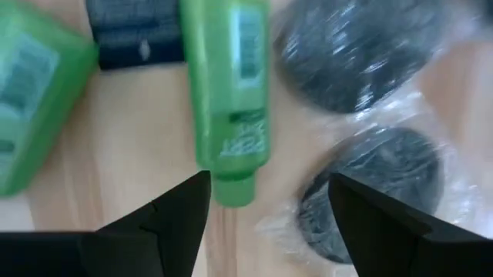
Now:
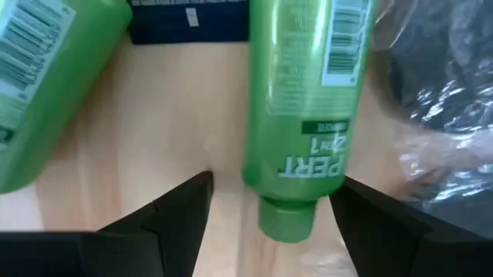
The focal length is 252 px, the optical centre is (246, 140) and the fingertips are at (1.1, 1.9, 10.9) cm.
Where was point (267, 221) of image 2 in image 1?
[220, 193]
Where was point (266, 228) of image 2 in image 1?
[220, 198]
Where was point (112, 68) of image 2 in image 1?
[86, 93]
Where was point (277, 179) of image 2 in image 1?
[219, 158]
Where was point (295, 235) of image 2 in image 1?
[242, 199]
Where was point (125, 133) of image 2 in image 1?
[101, 141]
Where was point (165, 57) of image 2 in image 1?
[126, 82]
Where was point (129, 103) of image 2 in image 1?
[102, 118]
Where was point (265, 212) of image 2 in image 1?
[216, 186]
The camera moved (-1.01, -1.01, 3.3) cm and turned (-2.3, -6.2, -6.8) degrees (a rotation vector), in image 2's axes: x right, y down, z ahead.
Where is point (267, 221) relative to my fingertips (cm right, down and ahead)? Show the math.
In image 1: (220, 193)
Lens distortion: small
Corrected for the turn = (220, 193) rotated by (2.3, 6.2, 6.8) degrees = (242, 180)
Parallax in y = 180 - 221 = -41 px
Pixels from centre = 180 - 140 = 40 px
Depth = (focal length * move down - pixels from centre * move ahead) / parallax = (252 * (-1.01) - 40 * 3.3) / (-41) = (-254.52 - 132) / (-41) = -386.52 / (-41) = 9.4 cm
Right of the camera = (x - centre x) * depth / focal length = (267 - 246) * 9.4 / 252 = 0.8 cm
Down from the camera = (y - centre y) * depth / focal length = (221 - 140) * 9.4 / 252 = 3.0 cm
Offset = (right, down, depth) - fingertips = (0.8, 3.0, 9.4) - (1.1, 1.9, 10.9) = (-0.3, 1.1, -1.5) cm
Would the fingertips close on that exact spot? yes
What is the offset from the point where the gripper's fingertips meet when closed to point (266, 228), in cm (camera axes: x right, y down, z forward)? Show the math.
In image 1: (220, 198)
Lens distortion: small
Corrected for the turn = (220, 198) rotated by (2.3, 6.2, 6.8) degrees = (241, 185)
Parallax in y = 185 - 228 = -43 px
Pixels from centre = 185 - 140 = 45 px
Depth = (focal length * move down - pixels from centre * move ahead) / parallax = (252 * (-1.01) - 45 * 3.3) / (-43) = (-254.52 - 148.5) / (-43) = -403.02 / (-43) = 9.4 cm
Right of the camera = (x - centre x) * depth / focal length = (266 - 246) * 9.4 / 252 = 0.7 cm
Down from the camera = (y - centre y) * depth / focal length = (228 - 140) * 9.4 / 252 = 3.3 cm
Offset = (right, down, depth) - fingertips = (0.7, 3.3, 9.4) - (1.1, 1.9, 10.9) = (-0.4, 1.4, -1.5) cm
Would the fingertips close on that exact spot? yes
